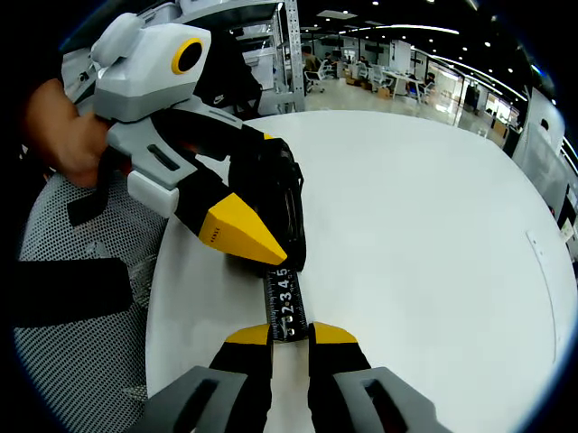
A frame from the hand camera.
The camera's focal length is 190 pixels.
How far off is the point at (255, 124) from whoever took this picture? 40.4 cm
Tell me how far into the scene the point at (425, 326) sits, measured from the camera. 11.3 cm
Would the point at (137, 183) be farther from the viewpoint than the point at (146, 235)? no
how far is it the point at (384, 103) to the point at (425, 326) 387.2 cm
